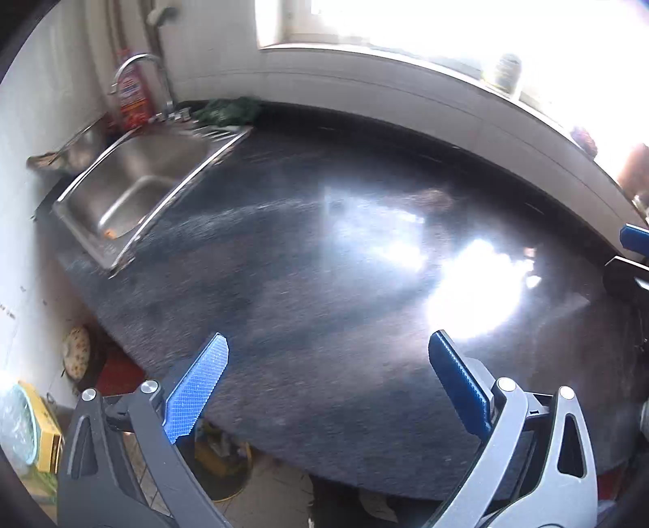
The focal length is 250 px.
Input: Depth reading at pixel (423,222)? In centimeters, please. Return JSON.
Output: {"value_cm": 33.0}
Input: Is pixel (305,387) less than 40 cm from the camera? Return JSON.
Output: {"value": true}
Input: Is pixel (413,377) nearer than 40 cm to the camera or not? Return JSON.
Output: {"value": true}
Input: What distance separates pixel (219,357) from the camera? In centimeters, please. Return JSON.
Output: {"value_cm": 10.0}
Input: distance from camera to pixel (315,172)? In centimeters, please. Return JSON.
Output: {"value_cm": 38.1}
